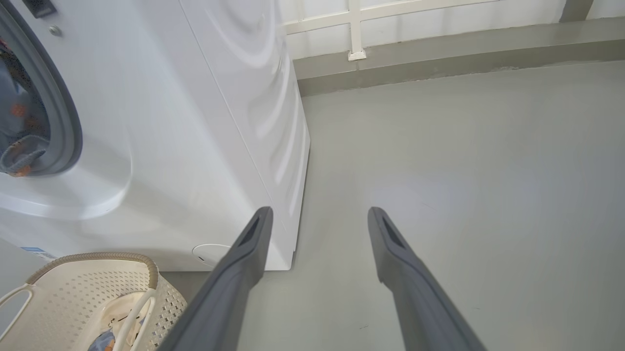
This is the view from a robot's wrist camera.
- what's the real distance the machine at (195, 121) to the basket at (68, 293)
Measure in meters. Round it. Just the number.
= 0.49
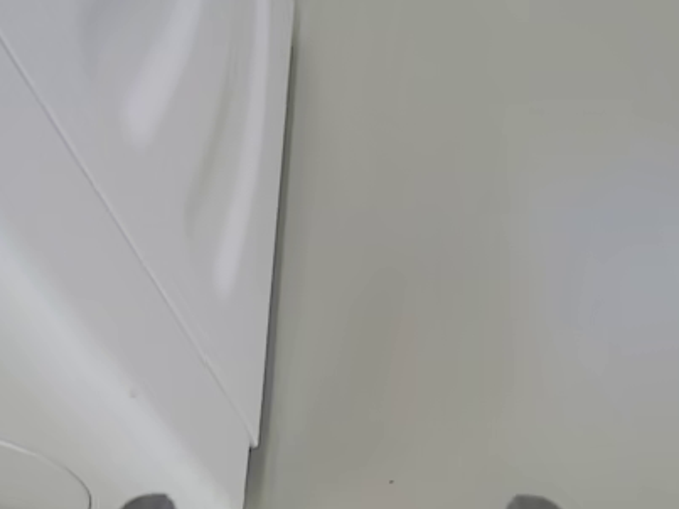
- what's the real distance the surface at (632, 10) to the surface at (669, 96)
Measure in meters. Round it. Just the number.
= 0.08
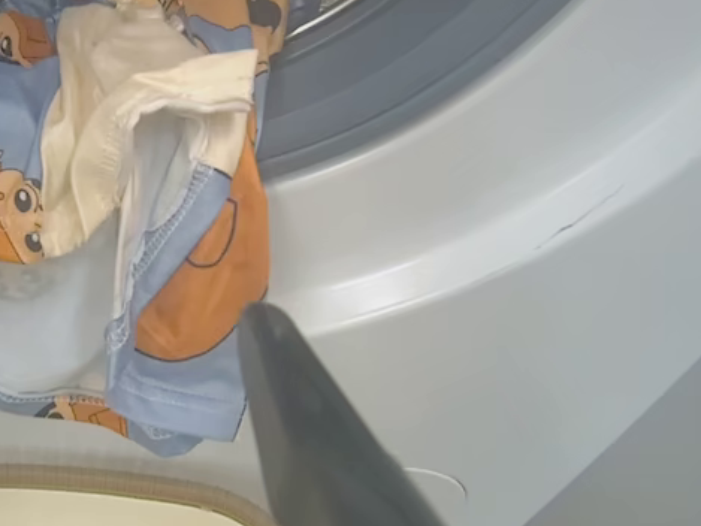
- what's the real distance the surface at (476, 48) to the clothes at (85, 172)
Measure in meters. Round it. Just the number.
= 0.13
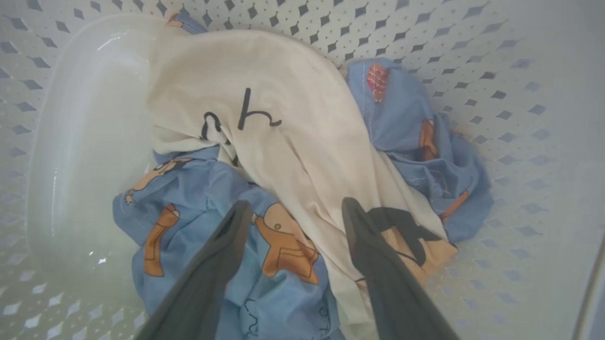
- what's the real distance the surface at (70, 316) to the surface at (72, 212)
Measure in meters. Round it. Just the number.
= 0.07
